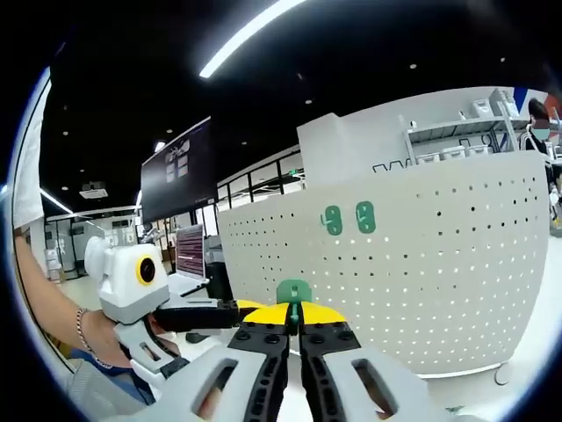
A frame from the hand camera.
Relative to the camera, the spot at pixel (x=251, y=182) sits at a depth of 15 feet.
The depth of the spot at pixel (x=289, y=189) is 13 feet.
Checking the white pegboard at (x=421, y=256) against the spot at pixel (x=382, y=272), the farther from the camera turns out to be the spot at pixel (x=382, y=272).
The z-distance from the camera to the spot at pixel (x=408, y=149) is 5 feet.
